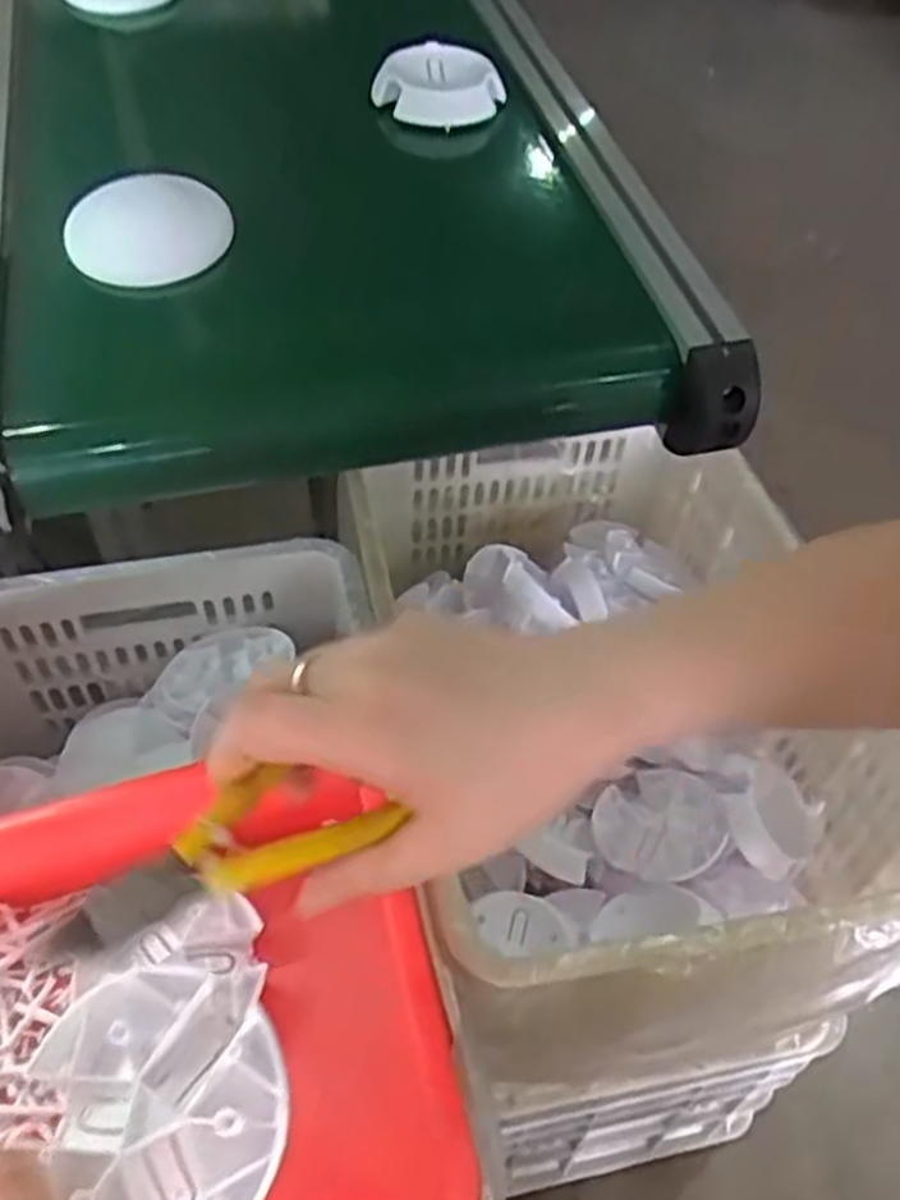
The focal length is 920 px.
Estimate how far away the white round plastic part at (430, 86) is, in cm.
73.8
